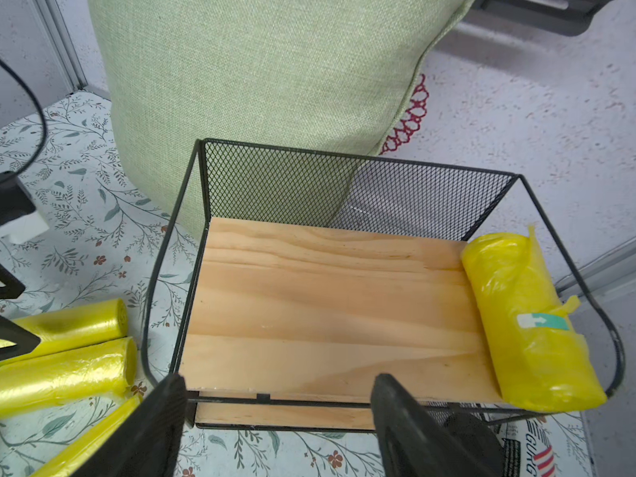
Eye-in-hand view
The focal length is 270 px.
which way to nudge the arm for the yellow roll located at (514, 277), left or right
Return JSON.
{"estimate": "right"}
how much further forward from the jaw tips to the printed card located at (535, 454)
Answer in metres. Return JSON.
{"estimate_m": 0.111}
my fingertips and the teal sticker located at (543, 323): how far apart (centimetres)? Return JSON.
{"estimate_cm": 21.7}
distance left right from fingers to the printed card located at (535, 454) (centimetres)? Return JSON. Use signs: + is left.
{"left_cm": -29.1}
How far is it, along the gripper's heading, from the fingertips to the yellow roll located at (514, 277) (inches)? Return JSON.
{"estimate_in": 4.9}
